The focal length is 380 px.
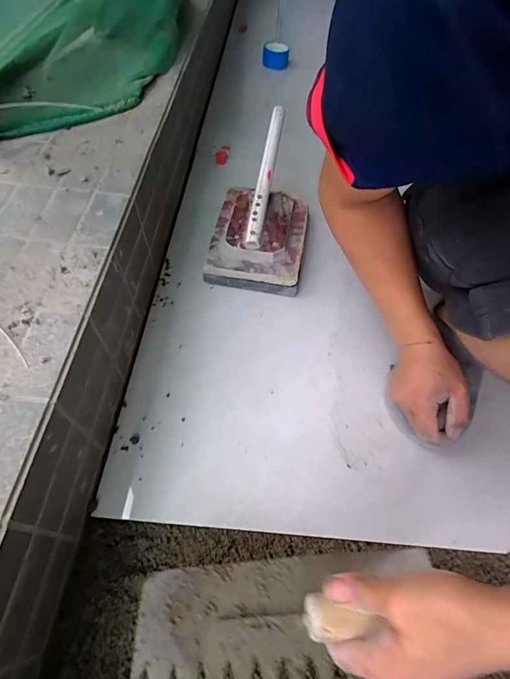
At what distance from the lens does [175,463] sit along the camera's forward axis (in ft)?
1.56

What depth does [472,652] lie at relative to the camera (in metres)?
0.24

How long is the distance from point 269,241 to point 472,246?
1.289ft

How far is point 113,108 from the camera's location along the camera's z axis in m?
0.61

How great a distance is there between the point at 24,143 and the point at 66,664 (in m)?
0.64

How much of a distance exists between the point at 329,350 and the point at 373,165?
1.071 ft

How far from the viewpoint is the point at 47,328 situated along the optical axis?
382 mm

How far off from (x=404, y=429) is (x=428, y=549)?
0.14m

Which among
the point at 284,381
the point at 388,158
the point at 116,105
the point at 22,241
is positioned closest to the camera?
the point at 388,158

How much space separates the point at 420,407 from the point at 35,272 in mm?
466

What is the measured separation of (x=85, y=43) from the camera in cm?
71.2

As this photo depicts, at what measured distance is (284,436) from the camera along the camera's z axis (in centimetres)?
50.3

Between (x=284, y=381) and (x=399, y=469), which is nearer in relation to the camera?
(x=399, y=469)

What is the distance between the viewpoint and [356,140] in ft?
0.92

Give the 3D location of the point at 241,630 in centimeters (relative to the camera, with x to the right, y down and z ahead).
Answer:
(-1.2, 25.7, 33.2)

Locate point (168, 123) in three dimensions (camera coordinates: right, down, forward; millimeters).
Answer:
(-148, -372, 646)

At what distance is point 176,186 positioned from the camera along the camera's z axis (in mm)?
727

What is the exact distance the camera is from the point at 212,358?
1.853ft

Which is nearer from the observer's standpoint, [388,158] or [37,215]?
[388,158]

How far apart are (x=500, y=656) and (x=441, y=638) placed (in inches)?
1.40

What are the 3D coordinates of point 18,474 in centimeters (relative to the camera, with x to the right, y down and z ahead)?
(-19.4, 11.1, 30.9)

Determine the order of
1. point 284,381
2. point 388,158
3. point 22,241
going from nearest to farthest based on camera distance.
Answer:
point 388,158 < point 22,241 < point 284,381
